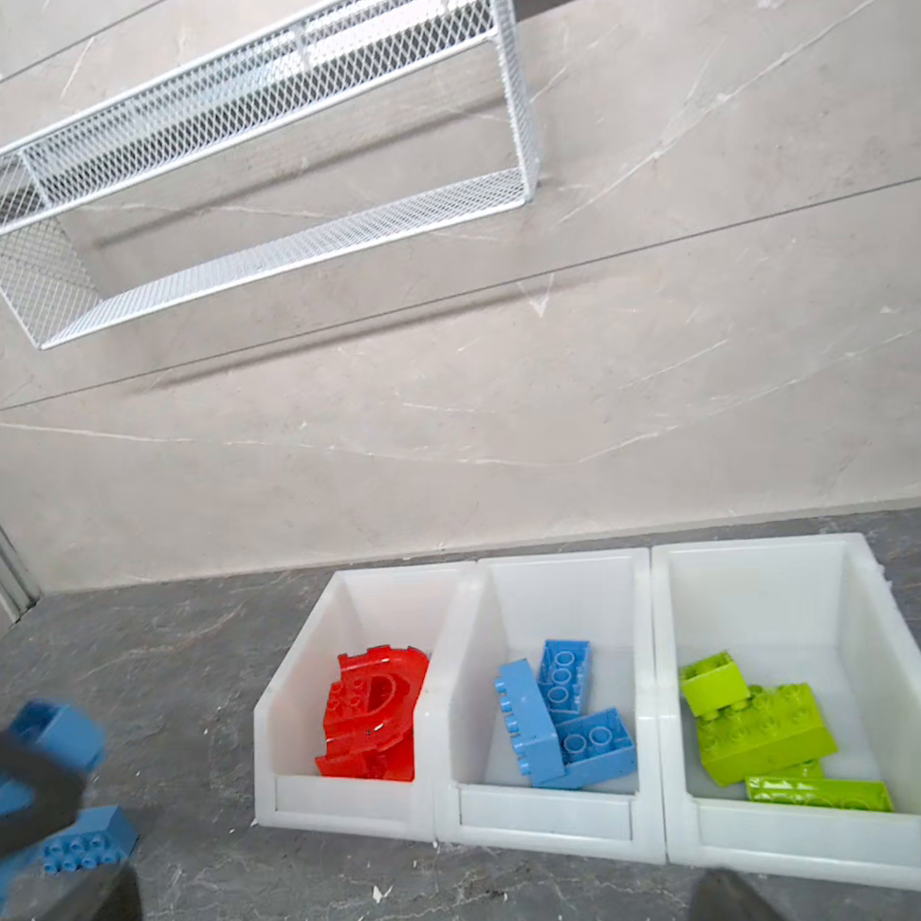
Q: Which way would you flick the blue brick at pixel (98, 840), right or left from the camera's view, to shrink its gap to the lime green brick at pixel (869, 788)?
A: right
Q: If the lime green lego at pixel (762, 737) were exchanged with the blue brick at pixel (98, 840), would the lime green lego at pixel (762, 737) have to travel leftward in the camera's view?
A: yes
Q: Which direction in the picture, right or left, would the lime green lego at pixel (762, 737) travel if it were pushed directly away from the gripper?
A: right
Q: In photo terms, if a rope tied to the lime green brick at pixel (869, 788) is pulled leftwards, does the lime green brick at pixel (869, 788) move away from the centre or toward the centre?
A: toward the centre
